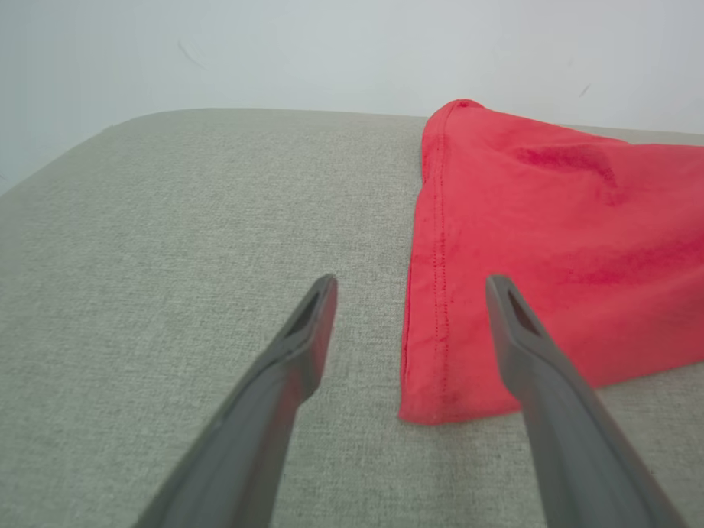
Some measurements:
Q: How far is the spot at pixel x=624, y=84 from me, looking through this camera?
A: 19.0 in
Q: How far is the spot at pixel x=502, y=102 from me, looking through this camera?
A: 21.0 in
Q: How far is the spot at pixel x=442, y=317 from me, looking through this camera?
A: 6.7 in
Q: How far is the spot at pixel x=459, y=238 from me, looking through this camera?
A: 8.2 in
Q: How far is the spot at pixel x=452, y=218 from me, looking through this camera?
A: 8.7 in
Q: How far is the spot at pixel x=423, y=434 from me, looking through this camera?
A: 5.5 in
